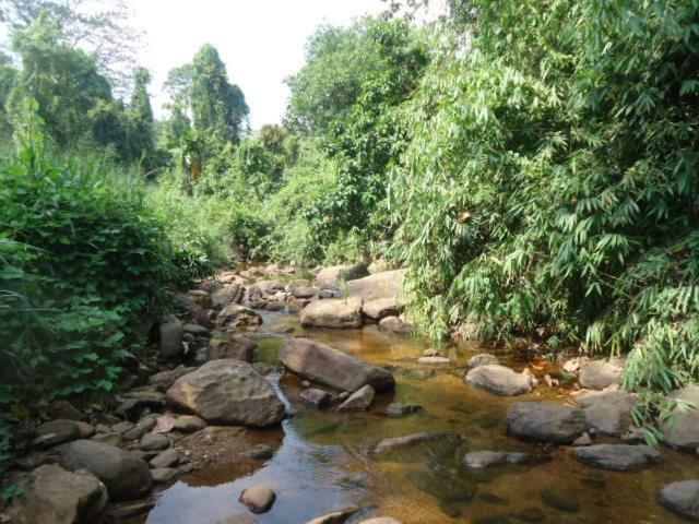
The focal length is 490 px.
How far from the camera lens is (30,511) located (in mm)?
2596

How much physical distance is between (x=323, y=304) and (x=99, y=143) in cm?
1721

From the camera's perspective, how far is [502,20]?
230 inches

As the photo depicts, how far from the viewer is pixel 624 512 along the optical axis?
3088 millimetres

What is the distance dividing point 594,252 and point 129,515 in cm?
440

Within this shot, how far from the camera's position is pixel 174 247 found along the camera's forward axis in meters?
8.30

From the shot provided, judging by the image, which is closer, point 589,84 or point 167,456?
point 167,456

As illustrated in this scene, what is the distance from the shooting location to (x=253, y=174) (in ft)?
68.6

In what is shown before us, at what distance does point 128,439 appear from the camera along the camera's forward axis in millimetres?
3770

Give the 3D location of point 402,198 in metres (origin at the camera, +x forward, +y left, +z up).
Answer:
(6.64, -0.72, 0.86)

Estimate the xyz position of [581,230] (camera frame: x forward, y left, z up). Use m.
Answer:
(4.67, -2.21, 0.30)

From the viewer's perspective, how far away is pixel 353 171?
1007cm

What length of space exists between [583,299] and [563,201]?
116 cm

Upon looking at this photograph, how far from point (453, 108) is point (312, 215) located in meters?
5.61

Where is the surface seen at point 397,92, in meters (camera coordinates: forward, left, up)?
(10.13, -0.98, 3.50)

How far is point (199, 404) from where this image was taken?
13.9ft

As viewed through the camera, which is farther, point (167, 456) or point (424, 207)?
point (424, 207)

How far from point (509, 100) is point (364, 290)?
4.49 m

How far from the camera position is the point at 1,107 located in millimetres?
21750

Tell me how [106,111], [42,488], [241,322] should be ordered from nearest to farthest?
[42,488]
[241,322]
[106,111]

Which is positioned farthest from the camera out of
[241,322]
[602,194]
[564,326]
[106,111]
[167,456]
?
[106,111]

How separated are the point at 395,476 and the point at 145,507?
1681mm
